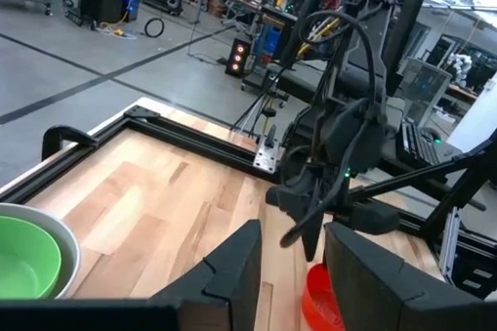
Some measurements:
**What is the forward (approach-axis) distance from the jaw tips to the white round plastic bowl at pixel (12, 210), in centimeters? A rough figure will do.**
~19 cm

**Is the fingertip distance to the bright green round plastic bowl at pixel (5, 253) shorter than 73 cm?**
Yes

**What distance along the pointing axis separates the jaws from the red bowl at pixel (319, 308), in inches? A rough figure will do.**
~10 in

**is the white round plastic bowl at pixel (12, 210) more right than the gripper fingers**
No

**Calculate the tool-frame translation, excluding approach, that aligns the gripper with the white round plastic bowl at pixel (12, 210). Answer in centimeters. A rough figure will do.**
Left by 27 cm / down by 8 cm

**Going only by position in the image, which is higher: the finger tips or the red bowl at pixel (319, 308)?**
The finger tips

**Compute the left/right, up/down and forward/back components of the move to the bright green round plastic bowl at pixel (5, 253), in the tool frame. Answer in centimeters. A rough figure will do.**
Left by 28 cm / down by 13 cm / forward by 18 cm

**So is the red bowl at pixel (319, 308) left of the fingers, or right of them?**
Right

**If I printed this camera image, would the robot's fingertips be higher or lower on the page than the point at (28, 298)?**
Higher

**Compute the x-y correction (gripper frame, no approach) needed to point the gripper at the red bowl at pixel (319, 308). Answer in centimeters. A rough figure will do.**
Right by 7 cm / down by 27 cm

